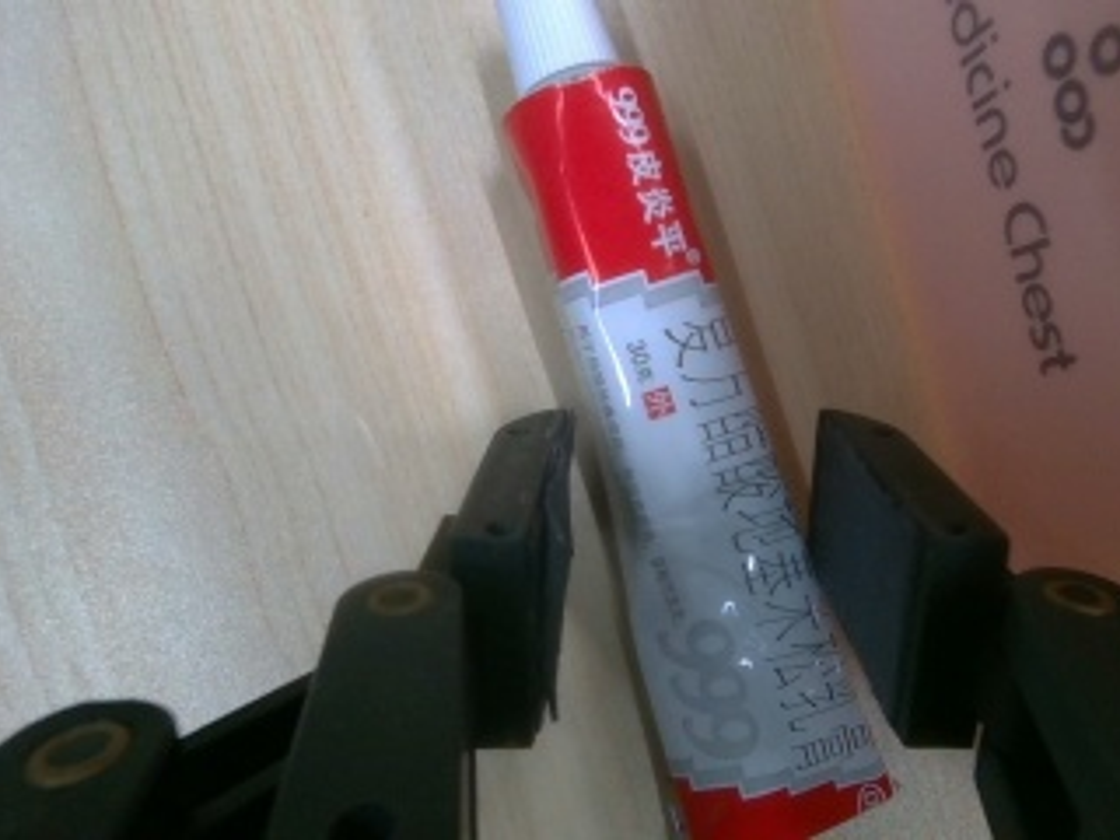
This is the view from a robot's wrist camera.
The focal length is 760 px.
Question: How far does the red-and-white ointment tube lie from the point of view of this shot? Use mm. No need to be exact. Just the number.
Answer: 103

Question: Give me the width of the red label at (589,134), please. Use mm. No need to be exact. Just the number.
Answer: 19

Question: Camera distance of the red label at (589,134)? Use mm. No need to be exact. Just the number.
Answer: 96

